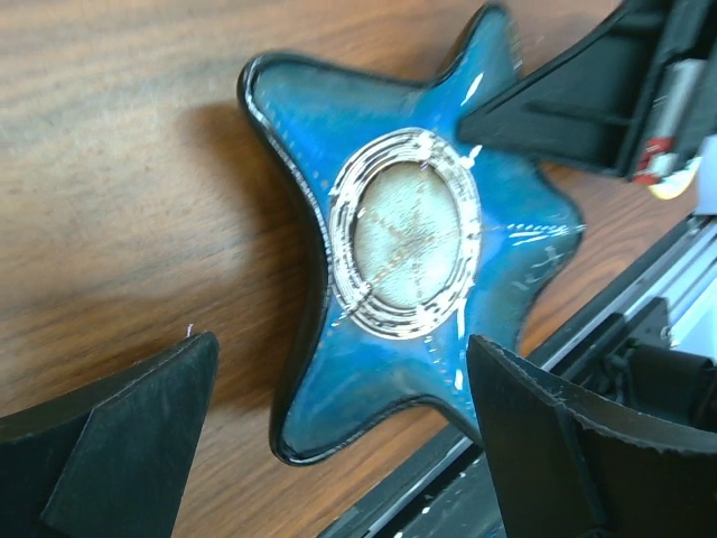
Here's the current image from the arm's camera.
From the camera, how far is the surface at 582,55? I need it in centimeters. About 19.5 centimeters.
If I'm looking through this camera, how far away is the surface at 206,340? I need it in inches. About 5.5 inches.
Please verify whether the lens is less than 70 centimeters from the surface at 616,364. Yep.
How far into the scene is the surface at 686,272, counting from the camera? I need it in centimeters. About 48.4 centimeters.
